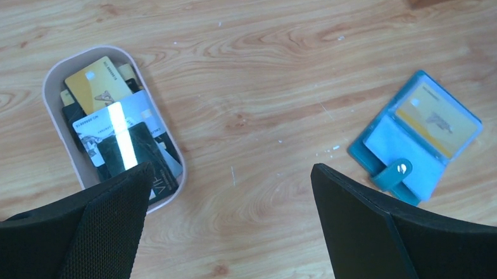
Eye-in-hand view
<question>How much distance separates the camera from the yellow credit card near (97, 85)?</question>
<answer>Approx. 30.5 cm.</answer>
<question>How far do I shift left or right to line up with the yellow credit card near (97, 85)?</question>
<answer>15.5 cm to the left.</answer>
